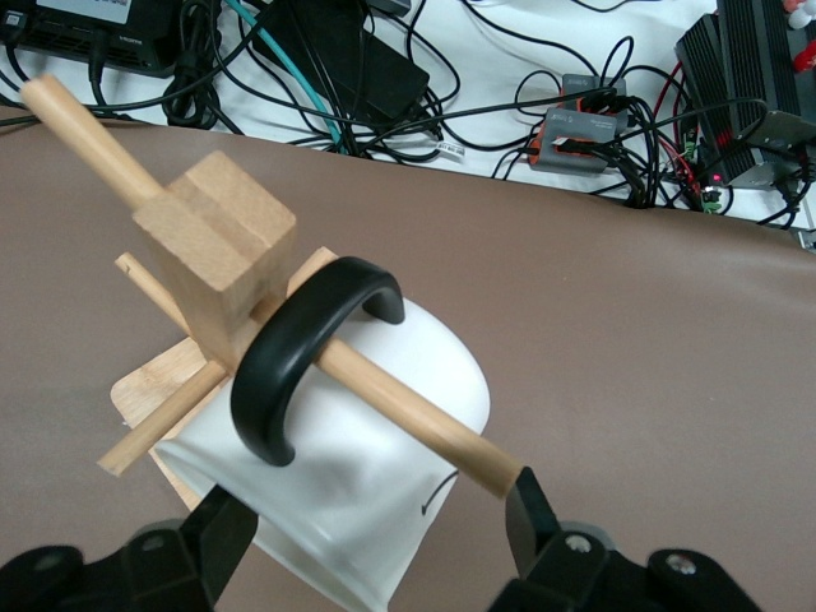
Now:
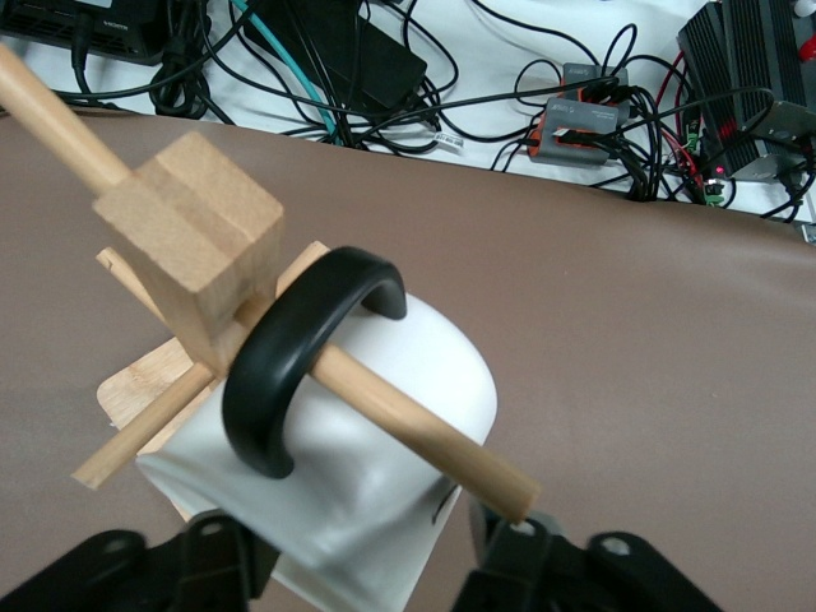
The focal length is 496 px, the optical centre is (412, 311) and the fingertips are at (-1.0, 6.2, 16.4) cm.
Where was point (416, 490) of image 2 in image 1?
[414, 477]
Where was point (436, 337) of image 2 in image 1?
[433, 339]
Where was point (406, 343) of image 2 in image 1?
[404, 344]
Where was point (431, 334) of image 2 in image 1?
[428, 337]
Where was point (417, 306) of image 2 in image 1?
[415, 311]
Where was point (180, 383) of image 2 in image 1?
[194, 380]
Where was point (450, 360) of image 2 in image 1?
[446, 355]
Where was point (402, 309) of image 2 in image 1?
[400, 314]
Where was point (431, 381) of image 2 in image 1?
[428, 375]
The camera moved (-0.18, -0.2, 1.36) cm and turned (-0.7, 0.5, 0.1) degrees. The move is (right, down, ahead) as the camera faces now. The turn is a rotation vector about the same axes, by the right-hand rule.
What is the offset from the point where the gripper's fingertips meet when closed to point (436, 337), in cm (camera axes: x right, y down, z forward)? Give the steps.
Match in image 1: (433, 339)
Lens distortion: small
With the camera's turn undone = (433, 339) rotated by (0.7, -0.5, -0.1) degrees = (429, 333)
Parallax in x = 429 - 436 = -7 px, too small to triangulate
Depth by eye ~ 15.3 cm
Right of the camera = (x - centre x) * depth / focal length = (436 - 412) * 15.3 / 496 = 0.7 cm
Down from the camera = (y - centre y) * depth / focal length = (337 - 311) * 15.3 / 496 = 0.8 cm
Offset = (right, down, depth) - fingertips = (0.7, 0.8, 15.3) - (-1.0, 6.2, 16.4) = (1.7, -5.4, -1.1) cm
Would closing now pinch that exact spot? no
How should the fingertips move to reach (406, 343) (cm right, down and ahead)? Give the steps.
Match in image 1: (404, 344)
Lens distortion: small
With the camera's turn undone = (404, 344) rotated by (0.7, -0.5, -0.1) degrees = (400, 338)
Parallax in x = 400 - 406 = -6 px, too small to triangulate
Depth by eye ~ 14.7 cm
Right of the camera = (x - centre x) * depth / focal length = (406 - 412) * 14.7 / 496 = -0.2 cm
Down from the camera = (y - centre y) * depth / focal length = (343 - 311) * 14.7 / 496 = 0.9 cm
Offset = (right, down, depth) - fingertips = (-0.2, 0.9, 14.7) - (-1.0, 6.2, 16.4) = (0.8, -5.3, -1.7) cm
Would closing now pinch that exact spot? no
